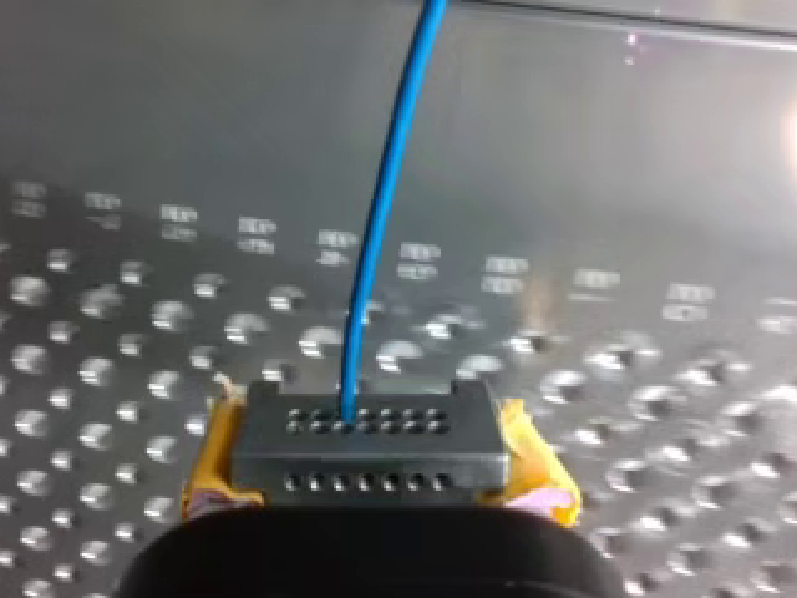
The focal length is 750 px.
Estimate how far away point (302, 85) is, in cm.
16.6
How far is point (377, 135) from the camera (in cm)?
16.6
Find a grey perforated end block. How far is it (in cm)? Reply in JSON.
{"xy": [419, 452], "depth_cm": 10.9}
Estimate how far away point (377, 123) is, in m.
0.17
